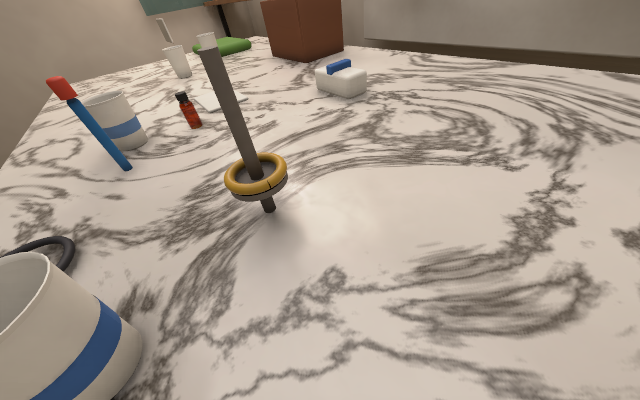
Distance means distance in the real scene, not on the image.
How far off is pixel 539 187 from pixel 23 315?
1.430 feet

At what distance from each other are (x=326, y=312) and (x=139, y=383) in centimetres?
15.2

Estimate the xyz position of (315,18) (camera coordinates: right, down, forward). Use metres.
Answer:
(-0.015, -0.595, 0.780)

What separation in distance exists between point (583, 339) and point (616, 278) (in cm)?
7.0

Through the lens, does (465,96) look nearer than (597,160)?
No

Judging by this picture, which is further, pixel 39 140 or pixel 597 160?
pixel 39 140

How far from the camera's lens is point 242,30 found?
2.452 metres

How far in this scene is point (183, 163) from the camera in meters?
0.429

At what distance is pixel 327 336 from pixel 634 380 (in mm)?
194

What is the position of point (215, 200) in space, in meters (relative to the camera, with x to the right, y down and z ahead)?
(-0.148, 0.001, 0.337)

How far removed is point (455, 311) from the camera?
190 millimetres

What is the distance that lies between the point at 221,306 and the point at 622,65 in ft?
4.167

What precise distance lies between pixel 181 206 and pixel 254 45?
4.177 feet

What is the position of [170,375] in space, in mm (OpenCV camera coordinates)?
(-116, 136, 184)

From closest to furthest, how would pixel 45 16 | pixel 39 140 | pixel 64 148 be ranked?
pixel 64 148 < pixel 39 140 < pixel 45 16

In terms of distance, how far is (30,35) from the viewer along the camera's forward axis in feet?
5.611

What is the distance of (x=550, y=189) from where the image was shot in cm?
26.9

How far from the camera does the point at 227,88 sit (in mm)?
203

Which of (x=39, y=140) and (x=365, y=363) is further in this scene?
(x=39, y=140)

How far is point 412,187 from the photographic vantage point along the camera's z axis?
0.991ft

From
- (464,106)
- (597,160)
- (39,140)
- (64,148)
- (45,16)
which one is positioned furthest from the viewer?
(45,16)

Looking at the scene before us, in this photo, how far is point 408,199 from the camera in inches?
11.32

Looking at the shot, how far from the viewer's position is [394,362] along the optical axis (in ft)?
0.561
